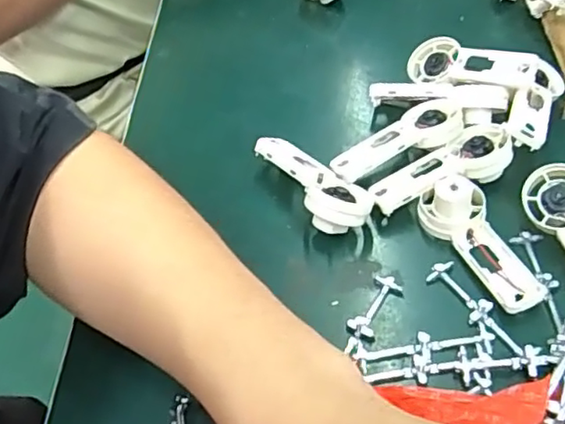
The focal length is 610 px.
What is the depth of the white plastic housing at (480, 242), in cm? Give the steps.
Opposite edges: (430, 189), (542, 301)
Real size ≈ 8.9 cm
Size in the image = sqrt((542 - 430)^2 + (301 - 189)^2) = 158 px
Distance = focal length * real size / size in the image = 610 * 8.9 / 158 = 34.4 cm
